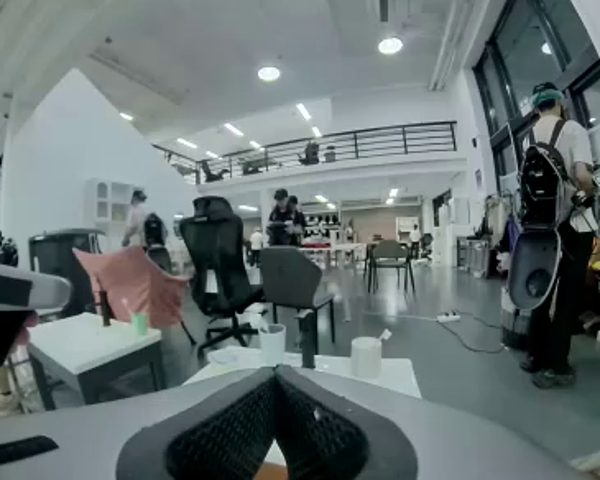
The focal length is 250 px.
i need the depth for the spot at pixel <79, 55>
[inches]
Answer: 146 inches
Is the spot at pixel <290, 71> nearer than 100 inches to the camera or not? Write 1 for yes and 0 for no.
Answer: 0
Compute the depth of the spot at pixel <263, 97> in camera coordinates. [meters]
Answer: 6.38 meters
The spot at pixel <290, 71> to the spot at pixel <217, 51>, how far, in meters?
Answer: 1.87 meters
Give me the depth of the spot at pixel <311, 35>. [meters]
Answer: 4.64 meters
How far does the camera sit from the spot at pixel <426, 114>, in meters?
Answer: 5.68 meters
